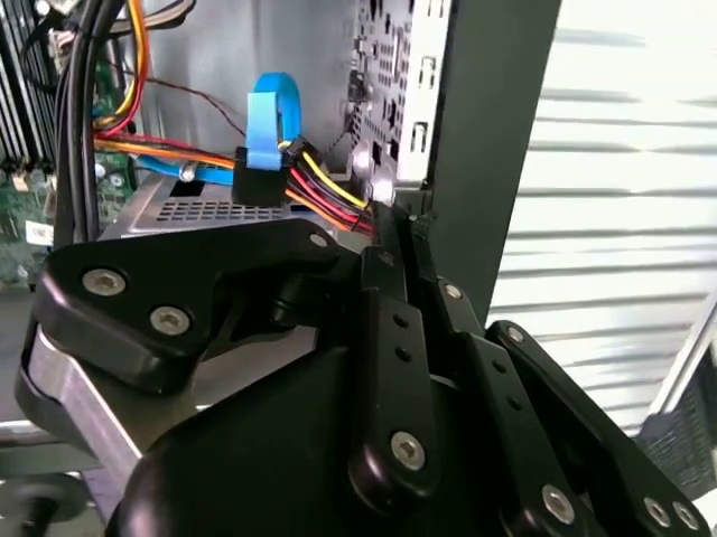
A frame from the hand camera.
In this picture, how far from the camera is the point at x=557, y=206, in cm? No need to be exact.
Maybe 39 cm.
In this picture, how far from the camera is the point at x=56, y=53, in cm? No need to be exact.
Maybe 24 cm.
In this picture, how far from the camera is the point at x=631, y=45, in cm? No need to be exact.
Maybe 33 cm.
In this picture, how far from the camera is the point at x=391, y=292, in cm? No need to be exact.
Maybe 11 cm.
